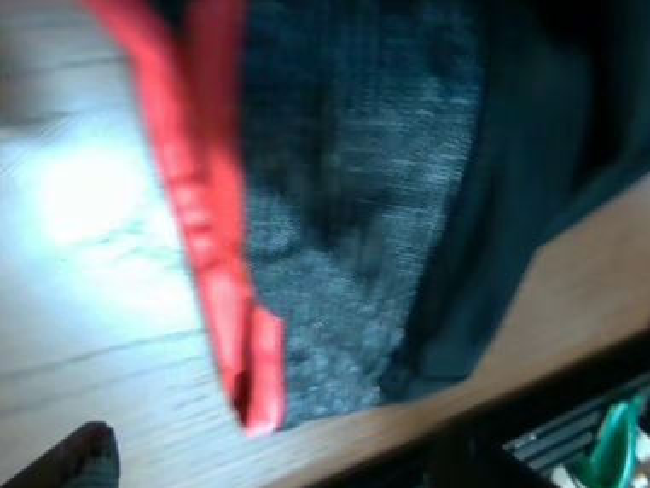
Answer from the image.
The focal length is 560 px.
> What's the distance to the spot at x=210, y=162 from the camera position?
Approximately 126 mm
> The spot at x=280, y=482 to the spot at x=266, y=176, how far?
Approximately 171 mm
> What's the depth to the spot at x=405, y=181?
Approximately 133 mm
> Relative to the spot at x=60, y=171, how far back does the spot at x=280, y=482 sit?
Approximately 116 mm
